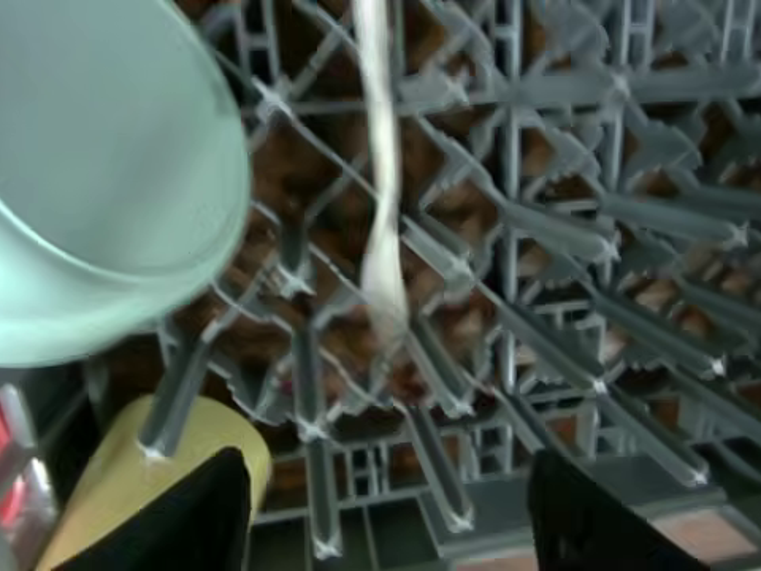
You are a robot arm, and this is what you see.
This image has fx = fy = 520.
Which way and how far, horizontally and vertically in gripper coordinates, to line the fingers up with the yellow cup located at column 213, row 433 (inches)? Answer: left by 2.9 inches, down by 3.0 inches
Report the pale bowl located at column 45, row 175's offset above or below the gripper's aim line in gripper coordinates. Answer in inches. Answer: up by 1.8 inches
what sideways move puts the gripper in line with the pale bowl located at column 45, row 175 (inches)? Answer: left by 2.9 inches
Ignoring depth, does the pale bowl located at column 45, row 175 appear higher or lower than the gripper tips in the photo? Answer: higher
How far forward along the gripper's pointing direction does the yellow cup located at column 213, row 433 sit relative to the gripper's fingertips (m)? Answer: about 0.098 metres
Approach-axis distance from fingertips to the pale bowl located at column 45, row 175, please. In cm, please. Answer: about 3.8 centimetres
